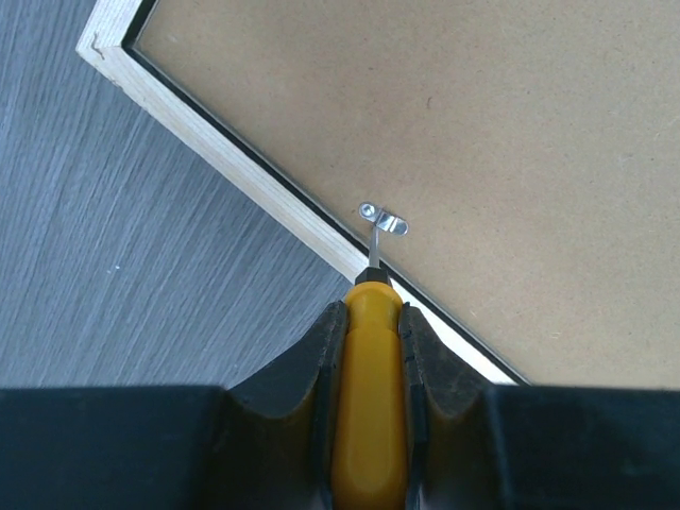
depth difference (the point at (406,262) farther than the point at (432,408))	18.0 cm
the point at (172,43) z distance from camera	20.0 cm
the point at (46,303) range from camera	27.8 cm
